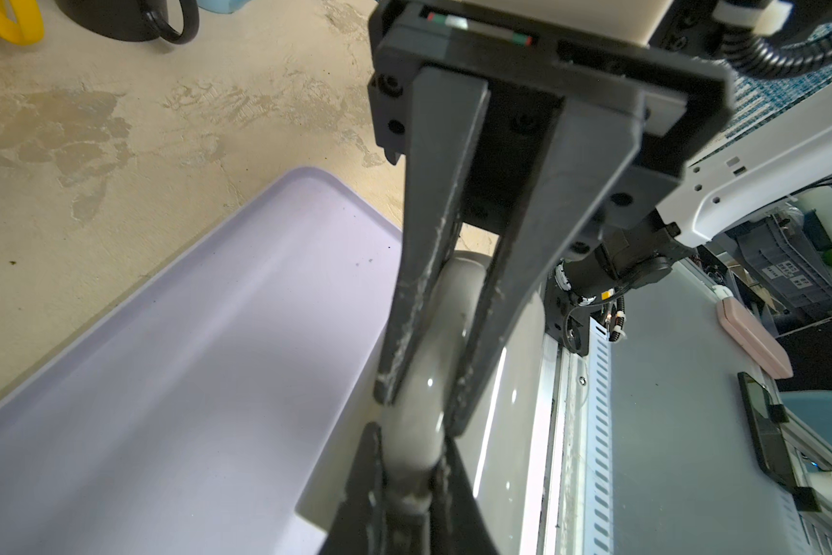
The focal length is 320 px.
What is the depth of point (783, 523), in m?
0.44
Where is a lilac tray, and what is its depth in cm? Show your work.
Position in the image: (155, 445)
Edge pixels: (118, 306), (292, 521)
Span in pixels = √((292 - 118)² + (521 - 306)²) = 277 px
True span ≈ 16.6 cm
Distance from the camera = focal length · true span / span in pixels = 320 · 16.6 / 277 = 19.2 cm
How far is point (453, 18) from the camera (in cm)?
8.8
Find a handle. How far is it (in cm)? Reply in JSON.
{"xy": [174, 36], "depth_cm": 29.8}
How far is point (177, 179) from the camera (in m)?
0.26
